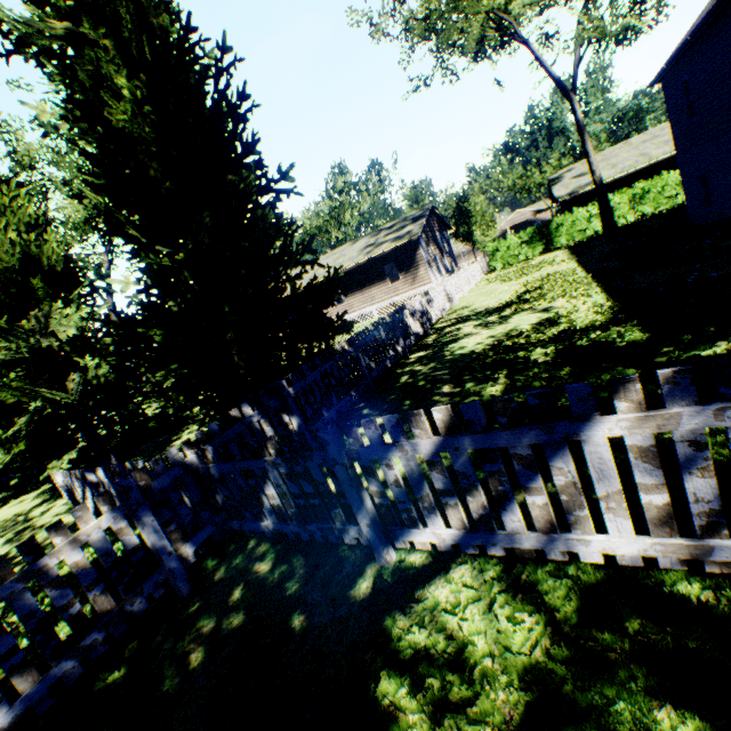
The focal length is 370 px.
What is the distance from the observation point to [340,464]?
3.03 meters

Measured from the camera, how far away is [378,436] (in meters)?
2.84

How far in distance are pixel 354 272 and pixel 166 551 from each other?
26011mm

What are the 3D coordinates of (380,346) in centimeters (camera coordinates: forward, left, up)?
(955, -40, 49)

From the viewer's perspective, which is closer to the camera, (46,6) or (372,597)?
(372,597)

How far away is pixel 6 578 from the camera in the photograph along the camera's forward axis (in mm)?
2873

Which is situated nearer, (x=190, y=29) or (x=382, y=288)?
(x=190, y=29)

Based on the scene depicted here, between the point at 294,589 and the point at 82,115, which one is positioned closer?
the point at 294,589

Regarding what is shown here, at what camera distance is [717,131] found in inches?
501

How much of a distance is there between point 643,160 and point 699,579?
31410 millimetres

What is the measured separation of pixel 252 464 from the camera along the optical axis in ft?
12.5

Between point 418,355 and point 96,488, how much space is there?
7978mm

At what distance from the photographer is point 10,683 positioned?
3.61m

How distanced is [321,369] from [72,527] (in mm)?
6468

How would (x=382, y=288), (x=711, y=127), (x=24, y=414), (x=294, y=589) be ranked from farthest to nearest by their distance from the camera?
(x=382, y=288)
(x=711, y=127)
(x=24, y=414)
(x=294, y=589)

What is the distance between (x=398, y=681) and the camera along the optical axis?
2238mm

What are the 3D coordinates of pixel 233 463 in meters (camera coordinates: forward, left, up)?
(3.99, 1.44, -1.07)

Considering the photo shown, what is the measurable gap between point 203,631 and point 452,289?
1632cm

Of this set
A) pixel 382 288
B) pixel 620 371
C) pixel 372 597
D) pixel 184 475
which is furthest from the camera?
pixel 382 288

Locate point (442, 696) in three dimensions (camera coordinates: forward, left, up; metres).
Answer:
(2.11, -0.44, -1.91)

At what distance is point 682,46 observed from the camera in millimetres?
12500

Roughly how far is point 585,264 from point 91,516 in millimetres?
16483

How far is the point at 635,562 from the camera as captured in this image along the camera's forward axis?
2227 millimetres
